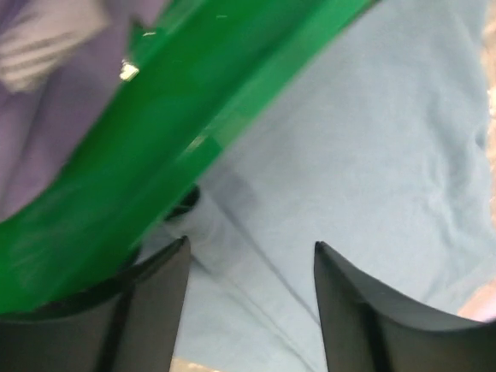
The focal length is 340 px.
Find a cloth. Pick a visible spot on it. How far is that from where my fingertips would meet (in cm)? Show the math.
Where the fingertips would meet: at (251, 247), depth: about 14.9 cm
Cloth: at (365, 162), depth: about 24.5 cm
Forward = object depth - fingertip depth = 24.5 - 14.9 = 9.6 cm
Right of the fingertips: about 8.0 cm
Down from the fingertips: about -5.1 cm
Straight-line distance = sqrt(forward^2 + right^2 + down^2) = sqrt(9.6^2 + 8.0^2 + (-5.1)^2) = 13.5 cm
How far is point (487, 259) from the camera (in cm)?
50.2
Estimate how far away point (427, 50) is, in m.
0.223
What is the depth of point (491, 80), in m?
0.292
